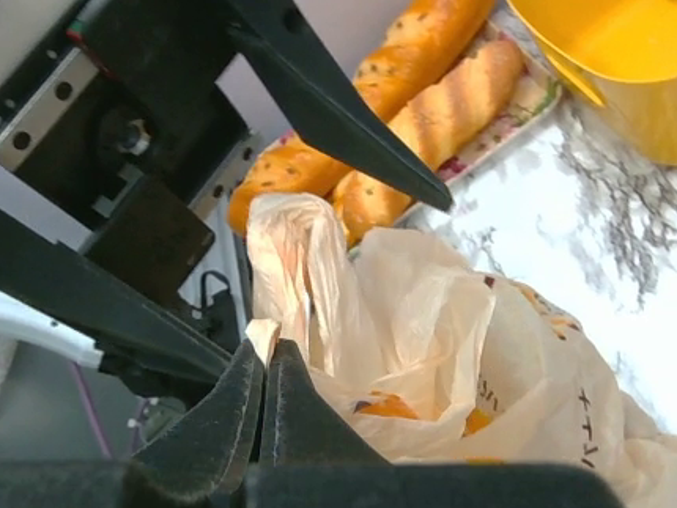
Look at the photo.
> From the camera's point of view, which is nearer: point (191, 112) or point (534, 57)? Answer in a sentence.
Of the two, point (191, 112) and point (534, 57), the one nearest the camera is point (191, 112).
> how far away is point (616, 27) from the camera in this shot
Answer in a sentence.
Point (616, 27) has a depth from the camera of 56.2 centimeters.
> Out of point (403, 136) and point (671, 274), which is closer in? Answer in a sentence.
Of point (403, 136) and point (671, 274), the shallower in depth is point (671, 274).
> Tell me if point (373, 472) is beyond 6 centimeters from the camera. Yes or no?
No.
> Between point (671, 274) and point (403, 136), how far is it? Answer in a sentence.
Measured point to point, point (403, 136) and point (671, 274) are 24.0 centimeters apart.
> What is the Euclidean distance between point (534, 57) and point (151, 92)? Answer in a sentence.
The real-world distance between point (534, 57) and point (151, 92) is approximately 49.0 centimeters.
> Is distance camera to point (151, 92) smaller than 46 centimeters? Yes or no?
Yes.
